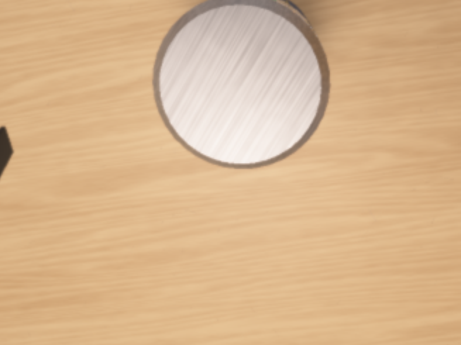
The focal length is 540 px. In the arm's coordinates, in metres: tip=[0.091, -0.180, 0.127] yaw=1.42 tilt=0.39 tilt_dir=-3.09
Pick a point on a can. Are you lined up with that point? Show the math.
Can: pixel (241, 79)
Spot straight below the gripper: (261, 59)
Offset right in the picture ≈ -0.008 m
Offset up in the picture ≈ -0.008 m
Picture right, in the arm's axes = (cos(yaw), sin(yaw)) = (cos(1.42), sin(1.42)) = (0.150, 0.989)
Picture up, in the arm's axes = (-sin(yaw), cos(yaw)) = (-0.989, 0.150)
Move = offset right · picture right + offset up · picture up = -0.008 · (0.150, 0.989) + (-0.008) · (-0.989, 0.150) = (0.007, -0.009) m
New position = tip + move = (0.091, -0.180) + (0.007, -0.009) = (0.098, -0.189) m
Length of the move = √(0.007² + (-0.009)²) = 0.011 m
Lined up (within 0.02 m)? 0.011 < 0.02, so yes
